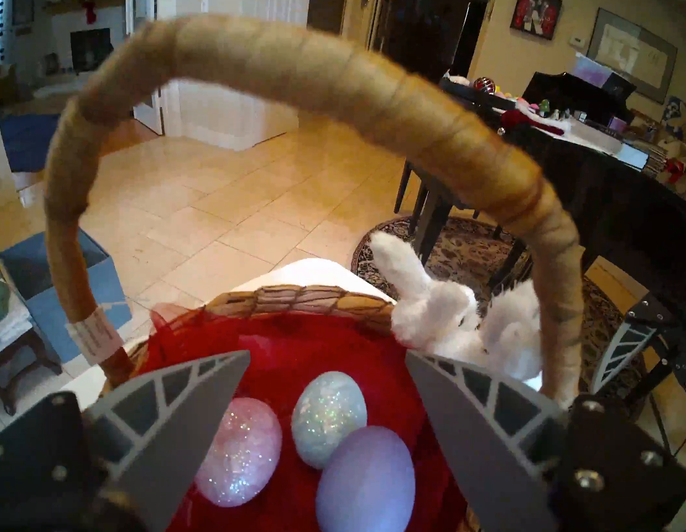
Q: Could you check which is nearer to the camera, the silver glitter egg near (329, 418) or the tall arched handle near (318, 61)?
A: The tall arched handle
Q: Tell me the distance from the camera to the pink glitter egg near (241, 450). Roughly is fine. Spell it out.
A: Thirteen centimetres
Q: Range to the point at (443, 165)? Roughly is fine. Spell it out.
A: Six centimetres
Q: How far into the scene is the point at (67, 387), counting from the camera? Roughly is fine. Spell it out.
A: Twenty-five centimetres
